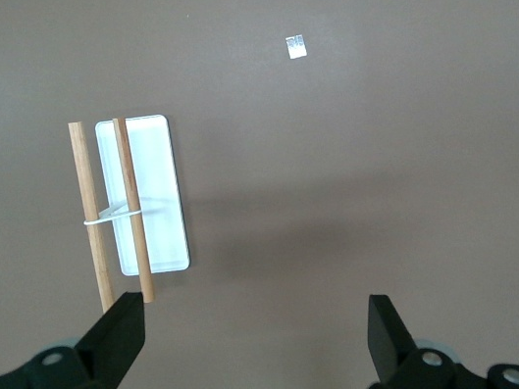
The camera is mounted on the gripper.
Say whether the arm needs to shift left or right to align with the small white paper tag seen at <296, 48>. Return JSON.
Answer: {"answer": "right"}
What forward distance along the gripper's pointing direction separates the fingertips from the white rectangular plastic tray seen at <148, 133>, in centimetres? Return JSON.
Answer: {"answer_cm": 40.1}
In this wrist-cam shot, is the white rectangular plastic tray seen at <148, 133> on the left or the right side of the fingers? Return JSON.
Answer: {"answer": "left"}
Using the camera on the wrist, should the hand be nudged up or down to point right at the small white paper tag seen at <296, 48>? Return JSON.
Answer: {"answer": "up"}
